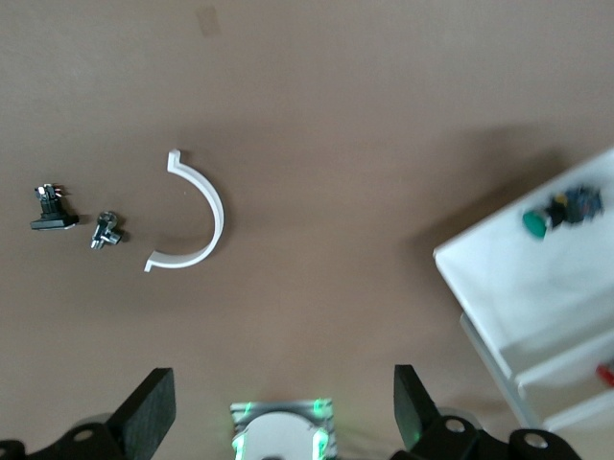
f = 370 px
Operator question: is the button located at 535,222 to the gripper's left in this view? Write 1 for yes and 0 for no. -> 0
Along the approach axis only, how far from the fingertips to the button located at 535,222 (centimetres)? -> 29.9
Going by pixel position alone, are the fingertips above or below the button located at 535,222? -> below
